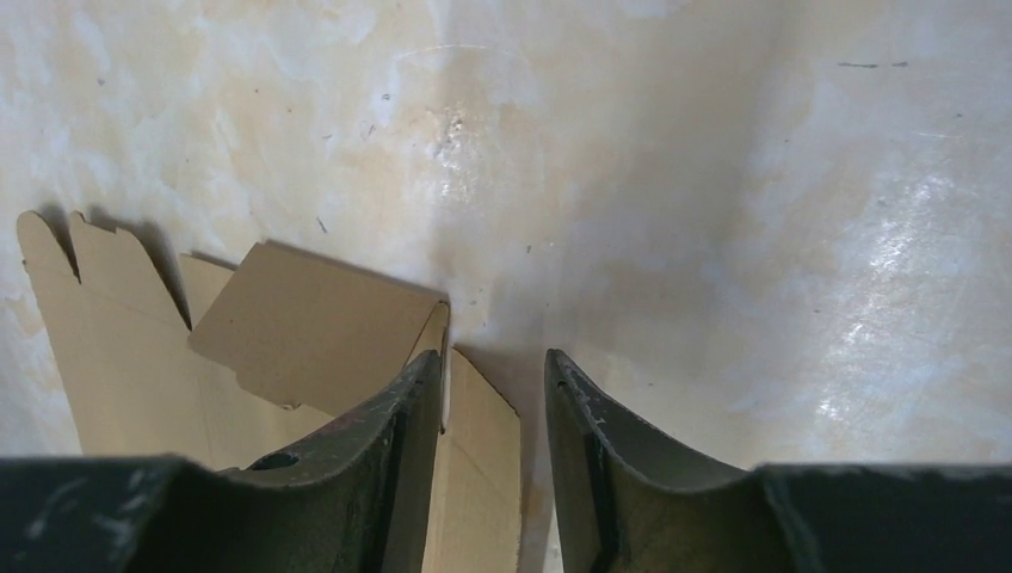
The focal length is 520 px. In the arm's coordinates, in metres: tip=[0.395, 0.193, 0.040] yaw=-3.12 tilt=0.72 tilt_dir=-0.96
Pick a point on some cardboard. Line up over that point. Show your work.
Cardboard: at (159, 402)
Where the gripper would land: (523, 335)
Gap right in the picture ≈ -0.223 m
Gap up in the picture ≈ -0.082 m
Picture right, in the arm's axes = (cos(yaw), sin(yaw)) = (cos(-3.12), sin(-3.12)) = (-1.000, -0.022)
Picture up, in the arm's axes = (-sin(yaw), cos(yaw)) = (0.022, -1.000)
Move = gap right * picture right + gap up * picture up = -0.223 * (-1.000, -0.022) + (-0.082) * (0.022, -1.000) = (0.221, 0.087) m
Goal = tip + move = (0.395, 0.193) + (0.221, 0.087) = (0.616, 0.280) m
Length of the move = sqrt(0.221^2 + 0.087^2) = 0.238 m
Lined up before moving (within 0.02 m)? 0.238 >= 0.02, so no
